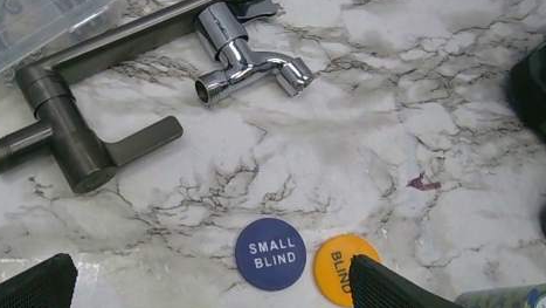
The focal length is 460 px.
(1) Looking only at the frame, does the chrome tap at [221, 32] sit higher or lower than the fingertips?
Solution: Higher
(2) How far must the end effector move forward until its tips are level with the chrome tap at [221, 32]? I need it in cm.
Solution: Approximately 21.0 cm
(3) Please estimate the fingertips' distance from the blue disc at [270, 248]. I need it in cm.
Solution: Approximately 15.6 cm
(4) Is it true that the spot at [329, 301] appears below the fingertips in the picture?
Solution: Yes
